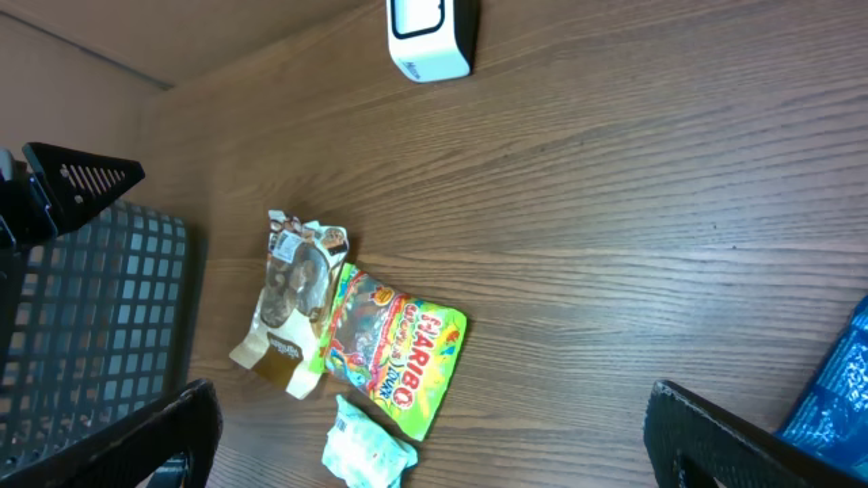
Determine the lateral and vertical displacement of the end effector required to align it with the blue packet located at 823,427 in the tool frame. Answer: Move 10.0 inches right and 6.1 inches down to align with the blue packet located at 823,427.
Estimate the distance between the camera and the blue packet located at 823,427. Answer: The blue packet located at 823,427 sits about 11.1 inches away.
